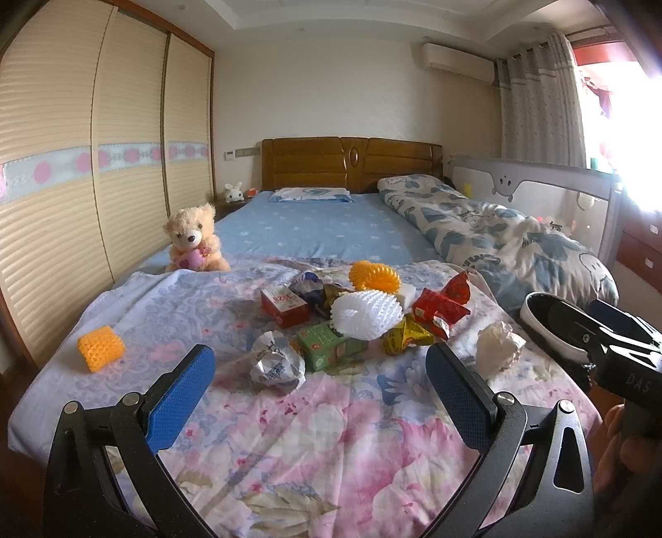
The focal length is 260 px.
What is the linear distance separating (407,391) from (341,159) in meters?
2.317

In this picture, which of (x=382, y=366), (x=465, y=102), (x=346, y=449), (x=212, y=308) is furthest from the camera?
(x=465, y=102)

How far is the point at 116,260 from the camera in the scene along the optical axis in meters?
1.236

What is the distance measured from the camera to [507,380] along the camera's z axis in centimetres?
23.6

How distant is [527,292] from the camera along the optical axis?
42.4 centimetres

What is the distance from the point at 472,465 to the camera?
0.151m

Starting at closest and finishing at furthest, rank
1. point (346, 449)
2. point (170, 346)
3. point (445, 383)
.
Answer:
point (445, 383), point (346, 449), point (170, 346)

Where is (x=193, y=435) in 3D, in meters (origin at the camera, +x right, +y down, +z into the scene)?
(-0.127, 0.166, 0.198)

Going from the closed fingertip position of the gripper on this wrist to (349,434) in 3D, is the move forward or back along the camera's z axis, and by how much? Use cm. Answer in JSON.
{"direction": "forward", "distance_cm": 7.8}

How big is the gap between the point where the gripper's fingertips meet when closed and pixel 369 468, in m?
0.150

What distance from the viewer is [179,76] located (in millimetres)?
1487

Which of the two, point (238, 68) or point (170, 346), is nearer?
point (170, 346)

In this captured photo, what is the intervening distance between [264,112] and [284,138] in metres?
0.370

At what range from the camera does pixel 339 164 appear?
2.257m

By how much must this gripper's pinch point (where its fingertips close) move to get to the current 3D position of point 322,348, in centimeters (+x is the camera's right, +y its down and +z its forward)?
(0.5, 5.5, 16.2)

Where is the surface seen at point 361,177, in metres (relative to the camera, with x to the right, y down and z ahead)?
(0.403, -0.893, 2.276)

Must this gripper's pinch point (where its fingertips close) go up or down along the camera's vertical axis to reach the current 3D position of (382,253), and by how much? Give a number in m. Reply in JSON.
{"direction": "up", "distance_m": 0.102}

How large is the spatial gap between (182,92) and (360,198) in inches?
74.33

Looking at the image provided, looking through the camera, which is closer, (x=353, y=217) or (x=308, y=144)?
(x=353, y=217)

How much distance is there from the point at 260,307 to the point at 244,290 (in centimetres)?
8.2

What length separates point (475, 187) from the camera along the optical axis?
1642 millimetres

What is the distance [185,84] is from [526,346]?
2710 mm

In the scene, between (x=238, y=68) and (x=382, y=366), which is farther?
(x=238, y=68)

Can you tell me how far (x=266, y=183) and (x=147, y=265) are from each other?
184.9cm

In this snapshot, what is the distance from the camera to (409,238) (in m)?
1.084

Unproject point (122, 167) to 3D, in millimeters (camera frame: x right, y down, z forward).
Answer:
(-1274, -680, 1194)

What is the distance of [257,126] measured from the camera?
2216 millimetres
